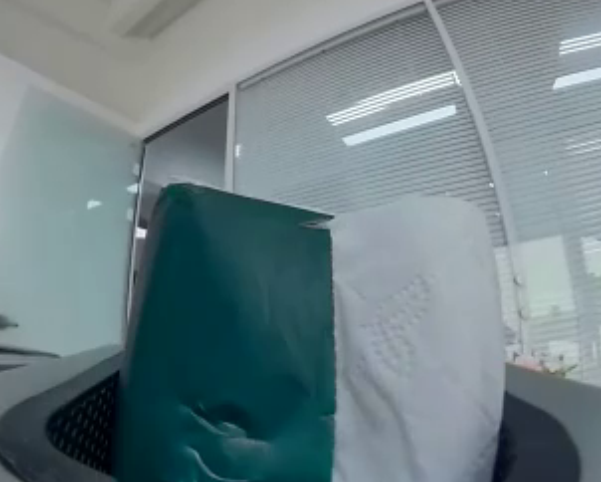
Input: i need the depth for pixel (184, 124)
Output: 171.1 cm
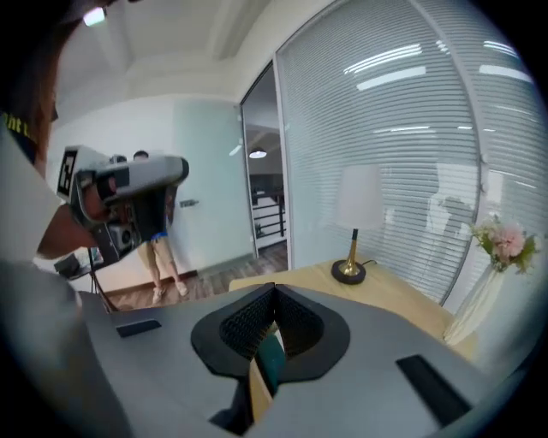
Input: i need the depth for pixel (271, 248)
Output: 223.7 cm
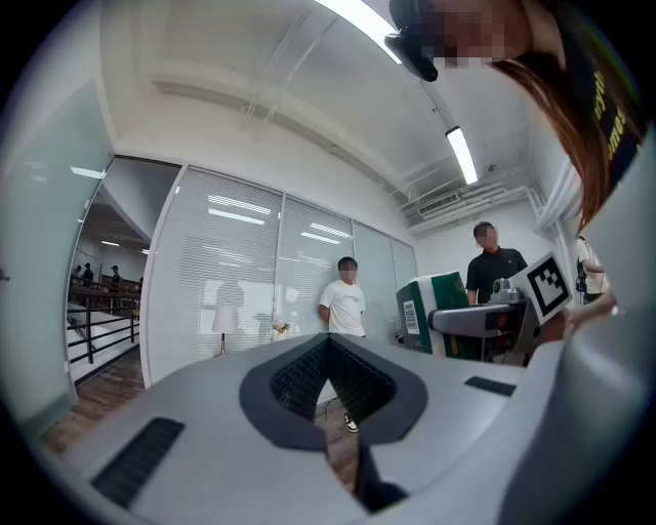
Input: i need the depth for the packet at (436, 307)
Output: 15.2 cm
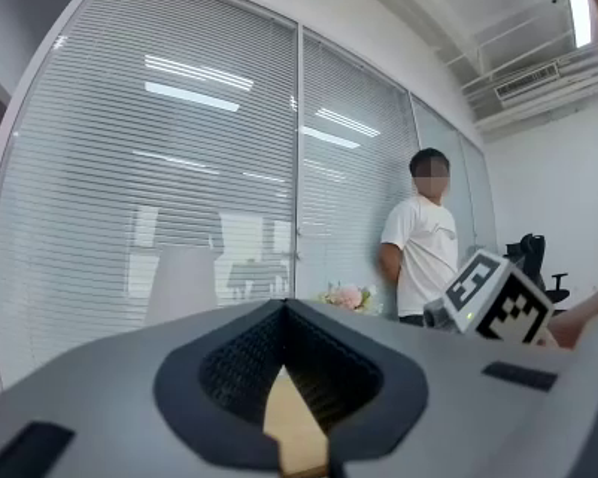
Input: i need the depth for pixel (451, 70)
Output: 233.3 cm
